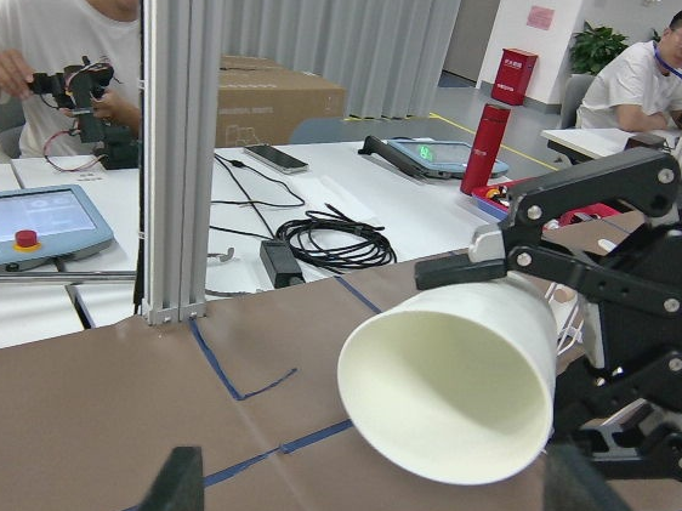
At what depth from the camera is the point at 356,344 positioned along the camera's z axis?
0.242m

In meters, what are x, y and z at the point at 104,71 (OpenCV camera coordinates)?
(-0.494, -0.386, 1.172)

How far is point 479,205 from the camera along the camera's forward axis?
1.341m

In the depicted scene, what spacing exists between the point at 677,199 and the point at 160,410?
1.521 feet

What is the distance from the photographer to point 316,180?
1.311 metres

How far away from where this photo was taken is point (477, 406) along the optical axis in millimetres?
244

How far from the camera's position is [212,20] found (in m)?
0.498

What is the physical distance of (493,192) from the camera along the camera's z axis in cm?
136.8

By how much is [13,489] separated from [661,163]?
490 mm

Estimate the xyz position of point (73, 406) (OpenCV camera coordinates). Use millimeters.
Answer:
(-248, 139, 518)

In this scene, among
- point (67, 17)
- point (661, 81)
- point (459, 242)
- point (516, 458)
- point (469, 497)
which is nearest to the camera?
point (516, 458)

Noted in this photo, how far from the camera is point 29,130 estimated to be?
133.2 cm

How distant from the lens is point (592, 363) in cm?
24.9

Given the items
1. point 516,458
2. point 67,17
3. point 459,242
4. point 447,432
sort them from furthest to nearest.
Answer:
point 67,17
point 459,242
point 447,432
point 516,458

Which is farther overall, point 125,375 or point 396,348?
point 125,375

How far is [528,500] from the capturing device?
1.722 feet

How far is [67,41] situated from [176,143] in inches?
41.60

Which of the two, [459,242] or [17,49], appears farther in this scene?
[17,49]

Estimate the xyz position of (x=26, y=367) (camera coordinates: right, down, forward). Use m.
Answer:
(-0.309, 0.110, 0.548)

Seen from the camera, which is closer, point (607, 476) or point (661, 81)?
point (607, 476)

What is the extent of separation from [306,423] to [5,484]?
25.8 centimetres

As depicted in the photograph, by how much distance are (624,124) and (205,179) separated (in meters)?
2.284

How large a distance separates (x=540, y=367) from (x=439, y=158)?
4.496 feet
